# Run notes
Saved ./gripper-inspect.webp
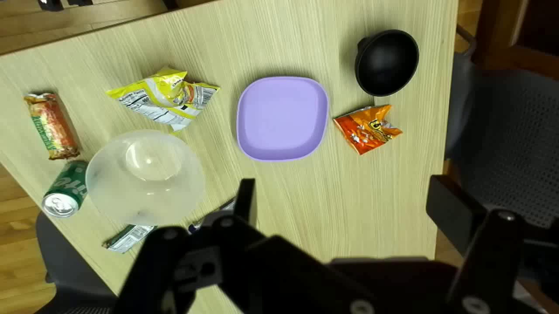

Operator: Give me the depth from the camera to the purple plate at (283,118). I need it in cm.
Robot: 66.3cm
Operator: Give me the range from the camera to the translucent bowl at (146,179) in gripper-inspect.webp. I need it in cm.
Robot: 66.9cm
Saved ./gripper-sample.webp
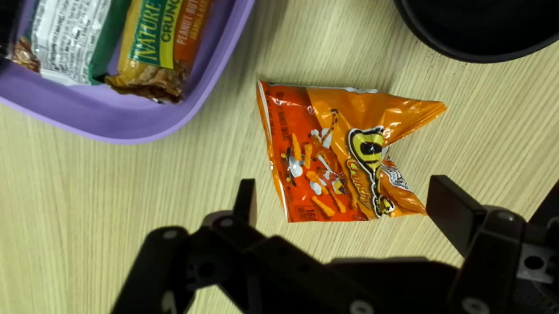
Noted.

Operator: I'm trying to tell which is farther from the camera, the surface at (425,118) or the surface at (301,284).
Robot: the surface at (425,118)
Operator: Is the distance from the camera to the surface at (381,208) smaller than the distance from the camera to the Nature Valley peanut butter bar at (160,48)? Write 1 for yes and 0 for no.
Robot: 0
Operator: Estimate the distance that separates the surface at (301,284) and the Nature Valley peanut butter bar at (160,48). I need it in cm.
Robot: 15.8cm
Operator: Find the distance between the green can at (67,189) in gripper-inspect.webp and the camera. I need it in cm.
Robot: 53.9cm
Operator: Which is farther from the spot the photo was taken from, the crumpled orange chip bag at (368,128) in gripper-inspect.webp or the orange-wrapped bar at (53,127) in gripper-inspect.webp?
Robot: the crumpled orange chip bag
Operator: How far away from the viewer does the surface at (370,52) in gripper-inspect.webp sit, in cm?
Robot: 61.8cm
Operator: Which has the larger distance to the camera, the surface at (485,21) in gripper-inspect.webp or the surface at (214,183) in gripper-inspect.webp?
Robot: the surface at (485,21) in gripper-inspect.webp
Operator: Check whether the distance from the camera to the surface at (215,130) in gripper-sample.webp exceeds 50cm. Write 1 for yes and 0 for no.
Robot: 0
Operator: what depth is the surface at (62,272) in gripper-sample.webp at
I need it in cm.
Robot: 29.7cm
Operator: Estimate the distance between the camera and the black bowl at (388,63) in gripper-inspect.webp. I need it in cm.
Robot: 62.9cm
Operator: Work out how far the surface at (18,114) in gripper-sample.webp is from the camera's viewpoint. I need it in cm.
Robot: 23.0cm
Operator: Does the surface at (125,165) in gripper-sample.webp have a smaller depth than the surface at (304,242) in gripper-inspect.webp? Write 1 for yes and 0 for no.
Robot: 1
